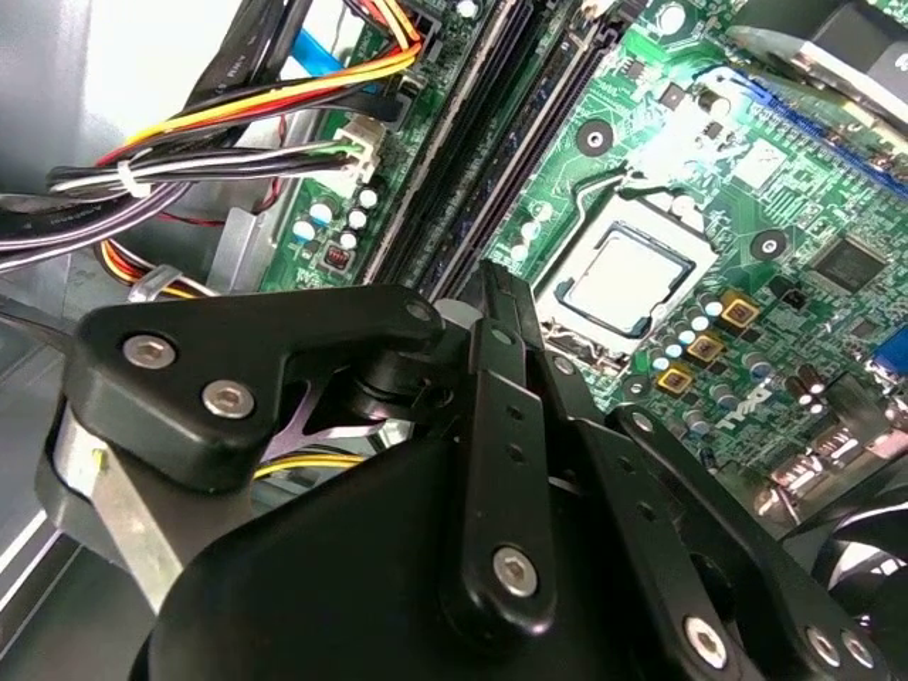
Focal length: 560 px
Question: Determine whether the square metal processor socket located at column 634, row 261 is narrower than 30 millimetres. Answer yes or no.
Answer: no

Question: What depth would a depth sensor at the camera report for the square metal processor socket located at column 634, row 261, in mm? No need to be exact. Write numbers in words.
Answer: two hundred millimetres

